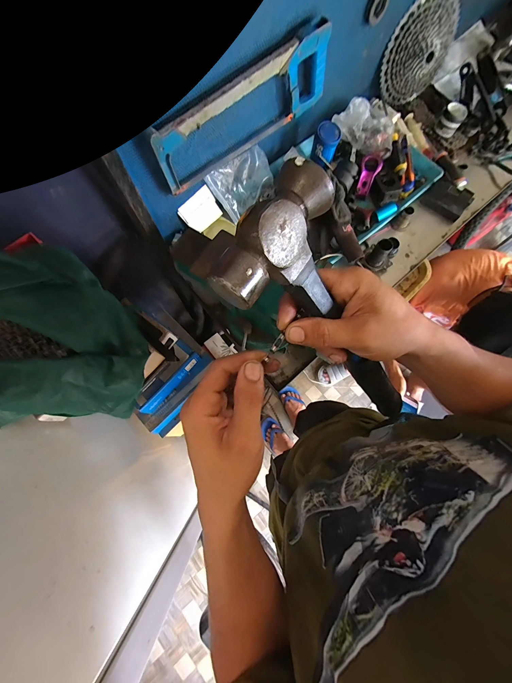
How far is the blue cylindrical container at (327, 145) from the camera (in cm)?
61.0
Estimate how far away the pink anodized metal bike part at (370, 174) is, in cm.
63.9
